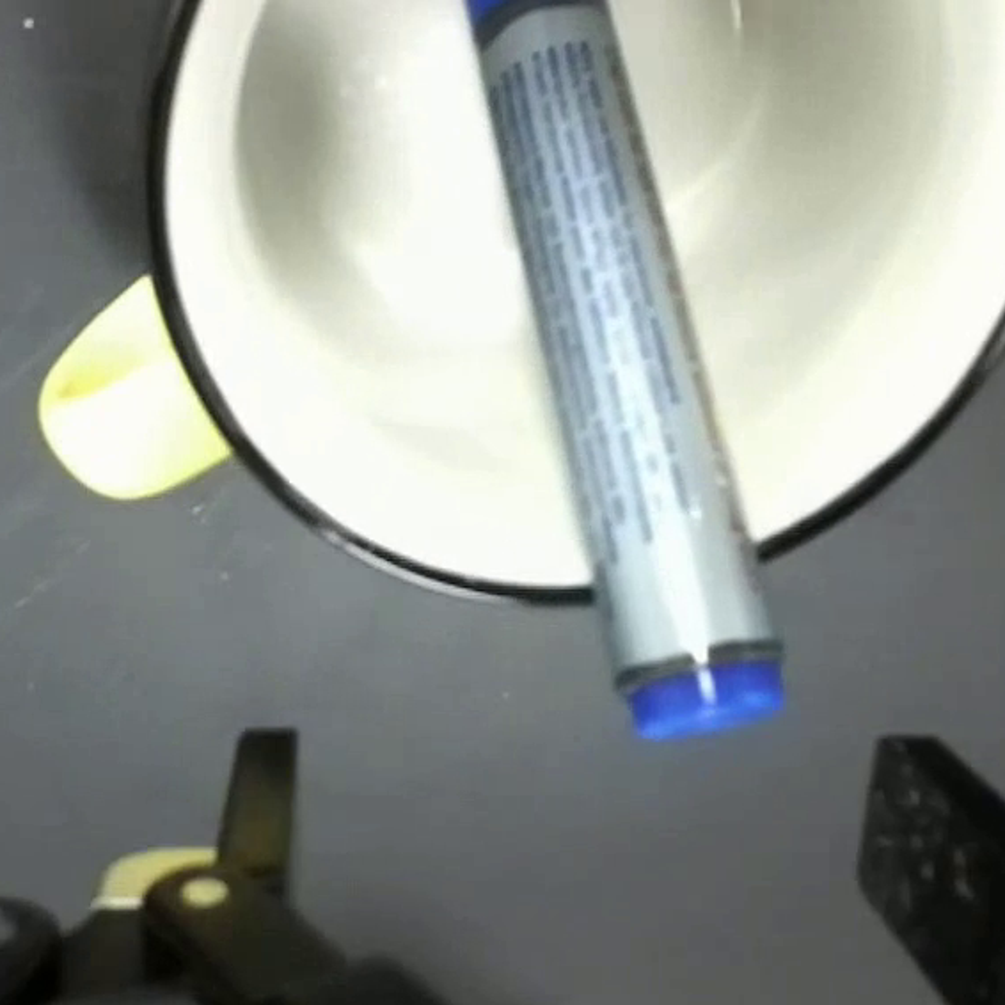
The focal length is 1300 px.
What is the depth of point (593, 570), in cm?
14.5
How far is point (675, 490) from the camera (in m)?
0.14
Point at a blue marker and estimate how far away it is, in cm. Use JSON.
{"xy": [625, 373], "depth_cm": 13.8}
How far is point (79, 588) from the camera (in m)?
0.26
